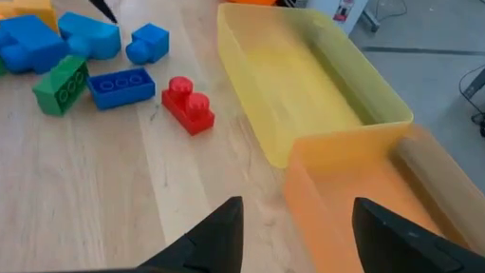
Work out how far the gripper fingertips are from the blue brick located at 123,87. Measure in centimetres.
About 30.1 cm
